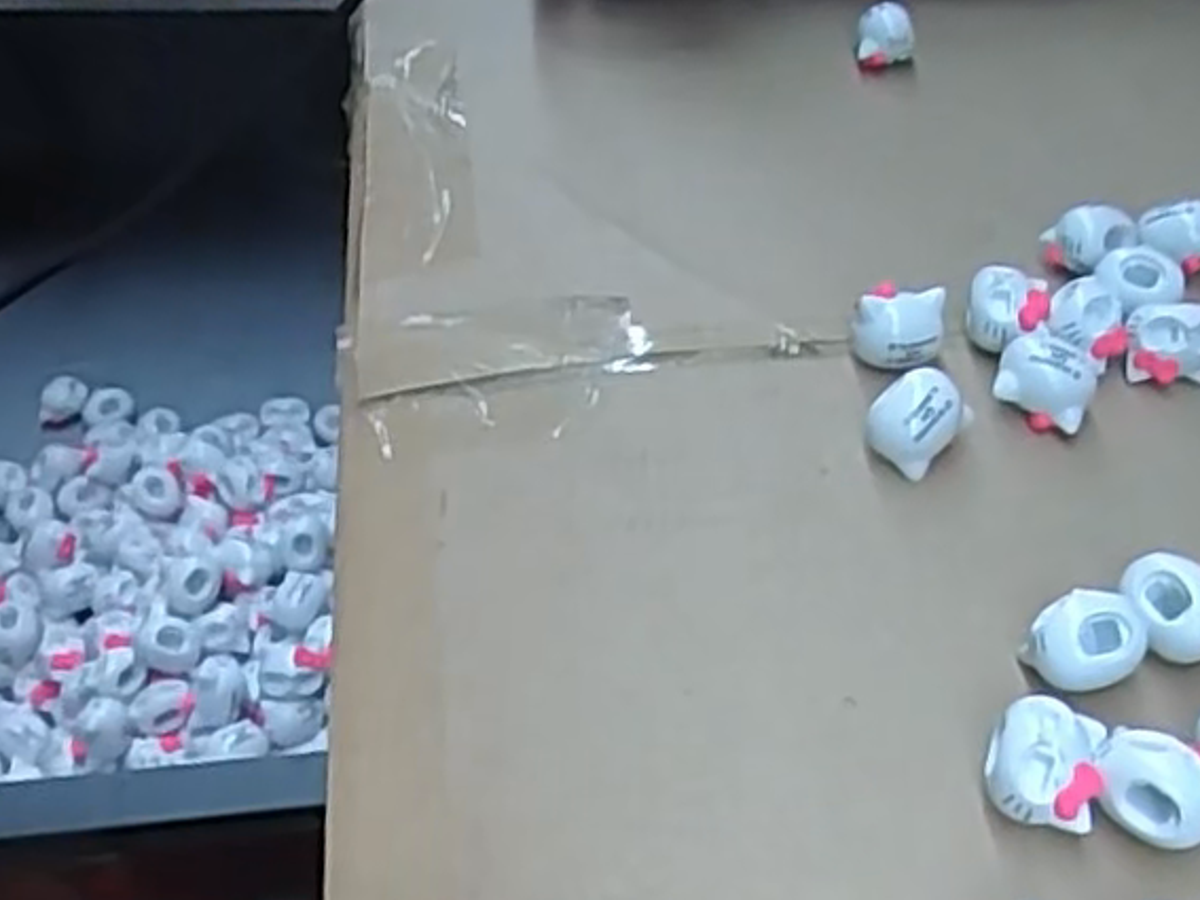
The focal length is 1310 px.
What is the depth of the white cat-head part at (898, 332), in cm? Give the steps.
Edges: (851, 327), (944, 327)
Physical size ~ 2.6 cm
Size in pixels = 944 - 851 = 93 px
Depth = focal length * physical size / size in pixels = 1310 * 2.6 / 93 = 36.6 cm
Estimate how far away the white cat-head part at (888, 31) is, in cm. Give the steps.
Edges: (883, 0), (882, 71)
Physical size ~ 2.6 cm
Size in pixels = sqrt((883 - 882)**2 + (71 - 0)**2) = 71 px
Depth = focal length * physical size / size in pixels = 1310 * 2.6 / 71 = 48.0 cm
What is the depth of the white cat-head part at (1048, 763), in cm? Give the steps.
Edges: (1053, 696), (1030, 826)
Physical size ~ 2.8 cm
Size in pixels = sqrt((1053 - 1030)**2 + (826 - 696)**2) = 132 px
Depth = focal length * physical size / size in pixels = 1310 * 2.8 / 132 = 27.8 cm
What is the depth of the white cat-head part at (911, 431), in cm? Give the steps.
Edges: (946, 372), (875, 456)
Physical size ~ 2.8 cm
Size in pixels = sqrt((946 - 875)**2 + (456 - 372)**2) = 110 px
Depth = focal length * physical size / size in pixels = 1310 * 2.8 / 110 = 33.3 cm
